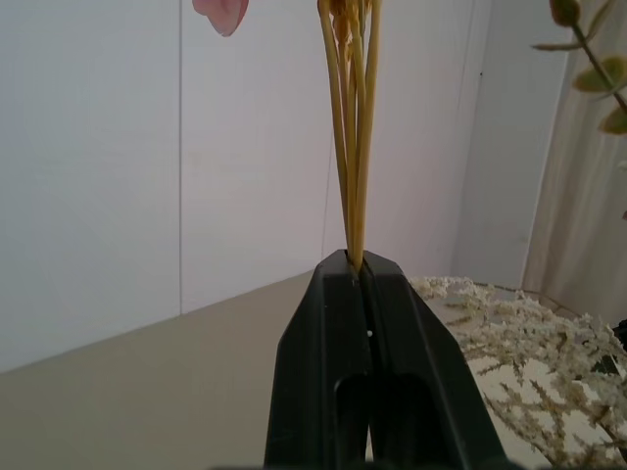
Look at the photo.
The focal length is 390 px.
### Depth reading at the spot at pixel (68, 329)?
Roughly 52.2 cm from the viewpoint.

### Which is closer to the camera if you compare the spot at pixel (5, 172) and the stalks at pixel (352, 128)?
That would be the stalks at pixel (352, 128).

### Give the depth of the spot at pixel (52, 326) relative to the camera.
Around 50.6 cm.

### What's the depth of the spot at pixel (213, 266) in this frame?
It's roughly 70.4 cm from the lens.

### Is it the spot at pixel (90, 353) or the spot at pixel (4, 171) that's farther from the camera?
The spot at pixel (90, 353) is further.

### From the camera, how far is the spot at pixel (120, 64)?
Its depth is about 50.7 cm.

